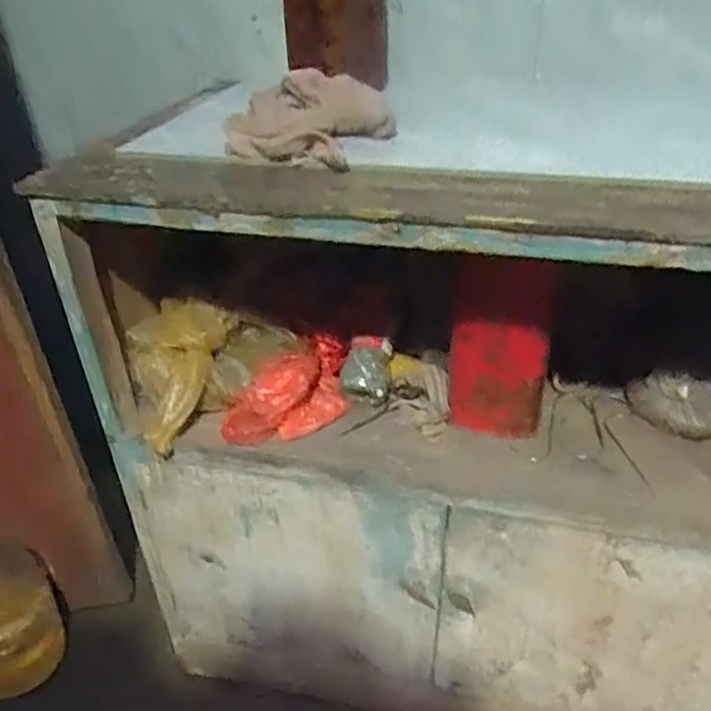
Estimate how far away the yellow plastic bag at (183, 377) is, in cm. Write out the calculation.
Edges: (224, 309), (154, 452)
True span ≈ 20.8 cm
Span in pixels = √((224 - 154)² + (452 - 309)²) = 159 px
Focal length ≈ 650 px
Distance from the camera = focal length × true span / span in pixels = 650 × 20.8 / 159 = 85.0 cm
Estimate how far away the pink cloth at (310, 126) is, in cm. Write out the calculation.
Edges: (227, 117), (395, 134)
True span ≈ 18.6 cm
Span in pixels = √((395 - 227)² + (134 - 117)²) = 169 px
Distance from the camera = focal length × true span / span in pixels = 650 × 18.6 / 169 = 71.5 cm
